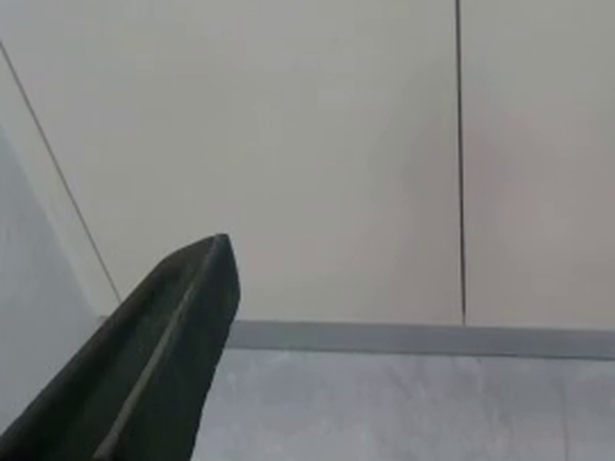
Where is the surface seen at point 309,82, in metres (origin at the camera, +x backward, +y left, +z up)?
(-0.724, -0.006, 0.137)

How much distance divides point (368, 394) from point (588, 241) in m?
0.373

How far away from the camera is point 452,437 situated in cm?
91.5

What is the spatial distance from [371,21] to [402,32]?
0.029 m

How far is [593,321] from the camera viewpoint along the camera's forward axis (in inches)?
33.55

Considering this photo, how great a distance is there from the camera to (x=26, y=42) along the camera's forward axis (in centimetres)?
76.4

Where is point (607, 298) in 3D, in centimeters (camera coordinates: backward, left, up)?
(-82.5, -35.1, -7.9)

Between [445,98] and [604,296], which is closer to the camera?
[445,98]

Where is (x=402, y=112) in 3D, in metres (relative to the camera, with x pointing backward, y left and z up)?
(-0.724, -0.094, 0.113)

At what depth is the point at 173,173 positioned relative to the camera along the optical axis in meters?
0.831

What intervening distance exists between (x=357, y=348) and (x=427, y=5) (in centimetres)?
53.6

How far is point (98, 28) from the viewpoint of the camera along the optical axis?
738 millimetres

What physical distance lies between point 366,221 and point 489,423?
320 millimetres

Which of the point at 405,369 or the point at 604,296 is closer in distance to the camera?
the point at 604,296

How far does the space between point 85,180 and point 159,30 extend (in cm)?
21.2

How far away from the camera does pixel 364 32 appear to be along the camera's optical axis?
2.230 feet

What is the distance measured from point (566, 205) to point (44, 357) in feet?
1.991

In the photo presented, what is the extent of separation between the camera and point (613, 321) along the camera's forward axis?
2.773ft

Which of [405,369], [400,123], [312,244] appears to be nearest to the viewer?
[400,123]

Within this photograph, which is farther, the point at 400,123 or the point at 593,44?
the point at 400,123

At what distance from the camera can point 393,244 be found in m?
0.836

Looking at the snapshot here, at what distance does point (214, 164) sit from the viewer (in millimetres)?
811

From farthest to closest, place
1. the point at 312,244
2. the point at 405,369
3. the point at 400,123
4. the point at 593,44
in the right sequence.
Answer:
the point at 405,369 > the point at 312,244 > the point at 400,123 > the point at 593,44
